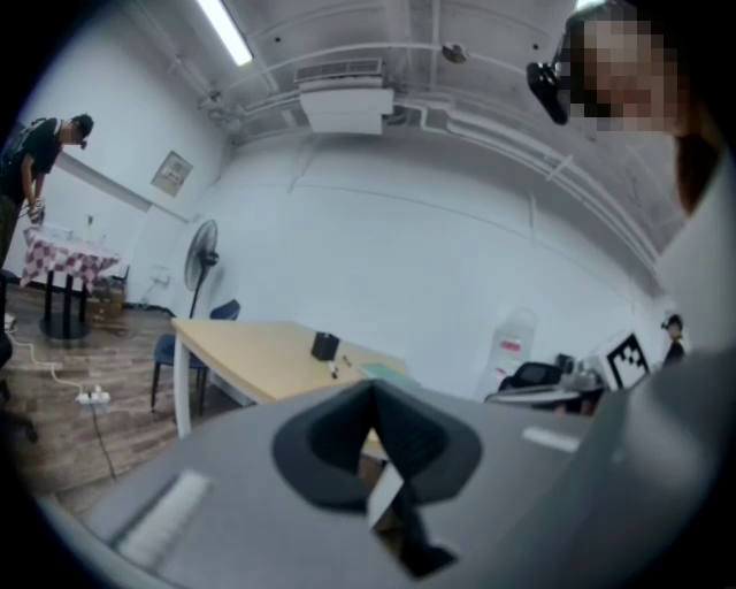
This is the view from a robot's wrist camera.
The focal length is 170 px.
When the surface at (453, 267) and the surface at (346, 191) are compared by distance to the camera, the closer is the surface at (453, 267).
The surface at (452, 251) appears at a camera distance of 1.34 meters.
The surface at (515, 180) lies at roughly 1.40 meters from the camera.
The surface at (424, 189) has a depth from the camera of 1.48 meters.
